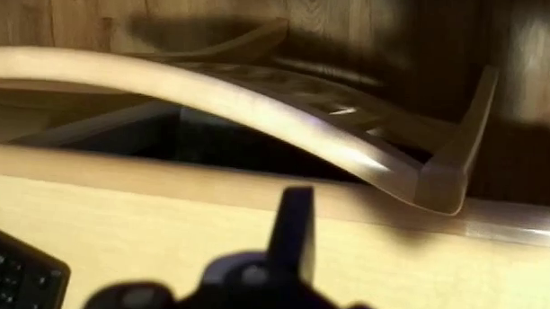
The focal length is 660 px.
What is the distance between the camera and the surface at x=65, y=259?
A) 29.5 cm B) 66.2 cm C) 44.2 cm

B

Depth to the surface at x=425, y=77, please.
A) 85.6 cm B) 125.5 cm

B

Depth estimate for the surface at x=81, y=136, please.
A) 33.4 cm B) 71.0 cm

B

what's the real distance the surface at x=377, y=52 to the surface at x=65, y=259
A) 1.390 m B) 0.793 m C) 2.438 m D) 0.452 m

B

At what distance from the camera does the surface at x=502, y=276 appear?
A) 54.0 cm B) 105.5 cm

A

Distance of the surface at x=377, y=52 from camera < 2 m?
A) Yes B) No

A

